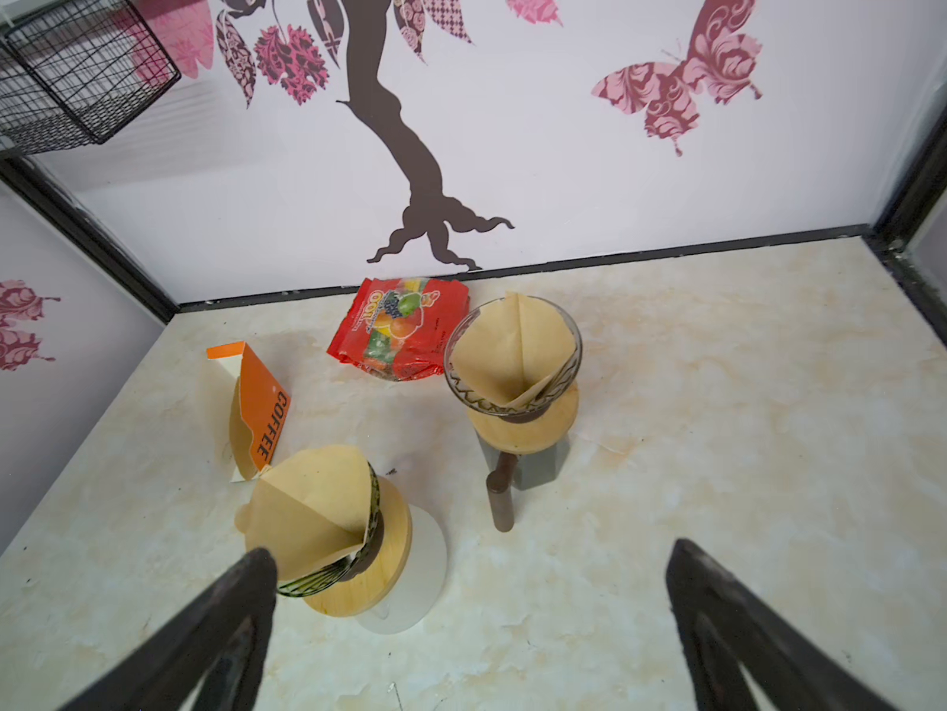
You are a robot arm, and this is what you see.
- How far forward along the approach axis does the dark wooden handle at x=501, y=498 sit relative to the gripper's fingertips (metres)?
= 0.17
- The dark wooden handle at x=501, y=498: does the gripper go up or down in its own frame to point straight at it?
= down
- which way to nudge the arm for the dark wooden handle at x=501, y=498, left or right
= right
